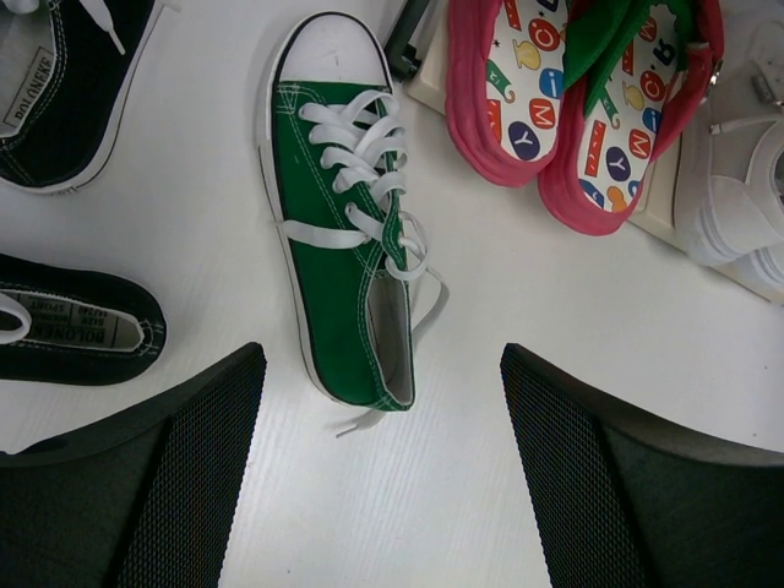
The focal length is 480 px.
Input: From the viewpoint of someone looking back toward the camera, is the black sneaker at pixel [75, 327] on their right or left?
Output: right
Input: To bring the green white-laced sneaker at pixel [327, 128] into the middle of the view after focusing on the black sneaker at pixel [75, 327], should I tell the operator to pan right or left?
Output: right
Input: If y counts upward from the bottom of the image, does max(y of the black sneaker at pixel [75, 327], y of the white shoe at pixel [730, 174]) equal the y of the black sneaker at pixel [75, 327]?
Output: no
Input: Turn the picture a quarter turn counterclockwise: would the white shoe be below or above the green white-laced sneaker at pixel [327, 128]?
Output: above
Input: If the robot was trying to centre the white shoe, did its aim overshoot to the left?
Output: yes
